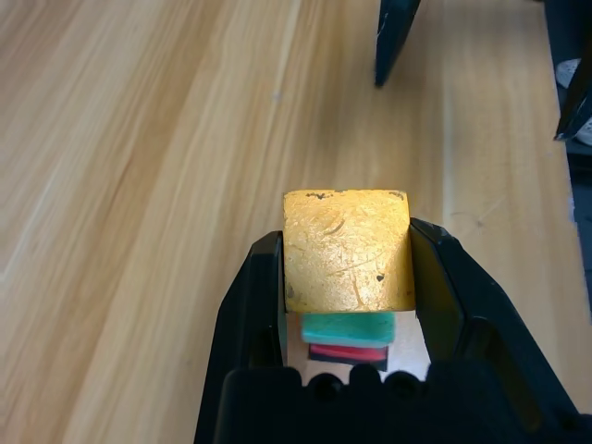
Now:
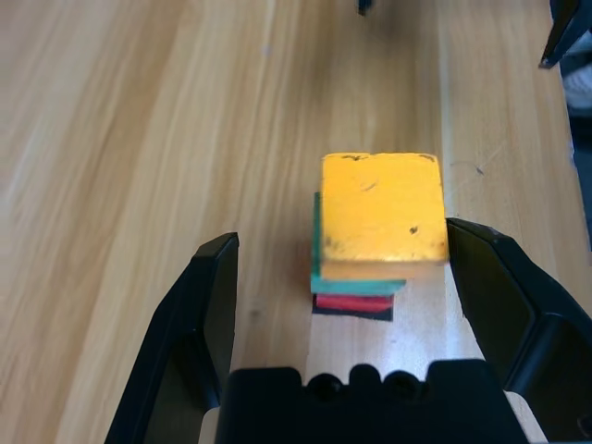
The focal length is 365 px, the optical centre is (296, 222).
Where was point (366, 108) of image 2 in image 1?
[370, 156]
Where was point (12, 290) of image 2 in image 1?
[23, 319]
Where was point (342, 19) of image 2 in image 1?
[351, 70]
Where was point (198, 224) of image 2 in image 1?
[203, 263]
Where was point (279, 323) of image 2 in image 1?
hidden
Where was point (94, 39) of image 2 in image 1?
[118, 81]
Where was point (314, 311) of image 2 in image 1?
[309, 357]
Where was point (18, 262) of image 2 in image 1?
[30, 291]
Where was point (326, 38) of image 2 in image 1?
[335, 87]
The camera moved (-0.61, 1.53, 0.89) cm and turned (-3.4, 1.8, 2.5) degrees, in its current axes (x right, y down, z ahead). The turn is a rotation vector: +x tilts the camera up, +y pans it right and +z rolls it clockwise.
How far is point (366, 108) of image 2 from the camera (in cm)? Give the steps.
In image 1: (370, 156)
Lens distortion: small
With the camera's turn undone = (370, 156) rotated by (3.4, -1.8, -2.5) degrees = (356, 131)
Parallax in y = 131 - 108 = 23 px
Pixels from centre = 131 - 222 = -91 px
Depth = (focal length * move down - pixels from centre * move ahead) / parallax = (365 * 1.53 - (-91) * 0.89) / 23 = (558.45 - (-80.99)) / 23 = 639.44 / 23 = 27.8 cm
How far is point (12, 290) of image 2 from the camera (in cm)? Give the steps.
In image 1: (23, 319)
Lens distortion: small
With the camera's turn undone = (23, 319) rotated by (3.4, -1.8, -2.5) degrees = (13, 310)
Parallax in y = 310 - 290 = 20 px
Pixels from centre = 310 - 222 = 88 px
Depth = (focal length * move down - pixels from centre * move ahead) / parallax = (365 * 1.53 - 88 * 0.89) / 20 = (558.45 - 78.32) / 20 = 480.13 / 20 = 24.0 cm
